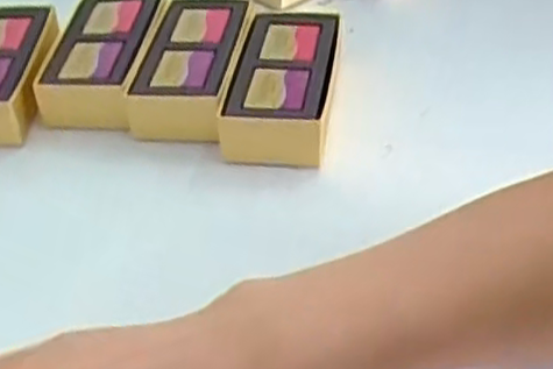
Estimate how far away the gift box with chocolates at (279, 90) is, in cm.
49.4
